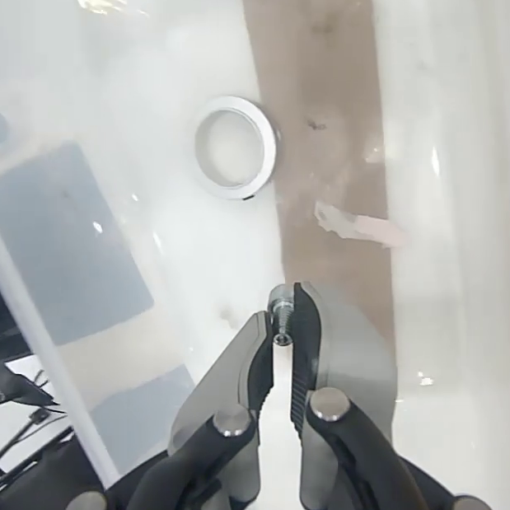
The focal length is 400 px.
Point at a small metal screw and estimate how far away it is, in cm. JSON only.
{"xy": [283, 305], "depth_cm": 12.7}
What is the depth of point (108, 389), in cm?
20.2
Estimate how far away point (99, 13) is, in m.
0.196
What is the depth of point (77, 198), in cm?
20.3
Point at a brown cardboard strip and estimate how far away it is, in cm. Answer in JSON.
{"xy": [317, 58], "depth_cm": 18.5}
